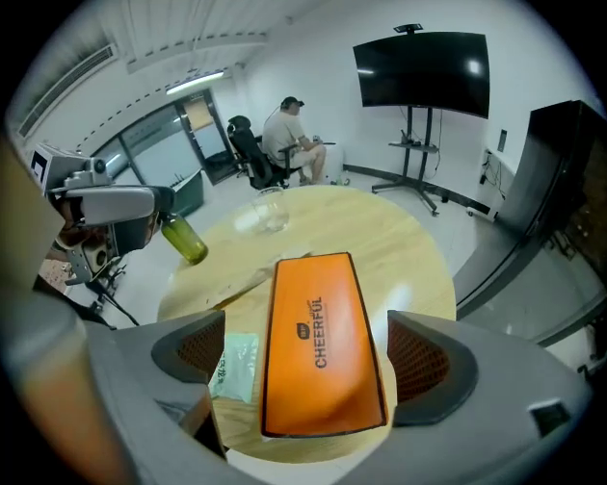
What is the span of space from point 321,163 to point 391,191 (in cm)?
157.4

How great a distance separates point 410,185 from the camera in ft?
7.998

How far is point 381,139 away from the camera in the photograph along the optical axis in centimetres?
266.6

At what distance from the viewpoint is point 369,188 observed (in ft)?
9.570

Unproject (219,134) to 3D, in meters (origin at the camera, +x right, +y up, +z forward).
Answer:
(-4.096, 5.387, 5.634)

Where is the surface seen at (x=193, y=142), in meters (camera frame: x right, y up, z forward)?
(-5.032, 4.664, 4.991)

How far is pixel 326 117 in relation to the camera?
10.690 ft

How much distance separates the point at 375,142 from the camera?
110.67 inches

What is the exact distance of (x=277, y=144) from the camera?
2258mm

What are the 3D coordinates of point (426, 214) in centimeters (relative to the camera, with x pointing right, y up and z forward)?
(207.4, 49.4, 203.6)

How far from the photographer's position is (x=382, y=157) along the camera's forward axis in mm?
2890

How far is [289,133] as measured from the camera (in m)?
2.177

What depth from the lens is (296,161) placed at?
8.250 feet
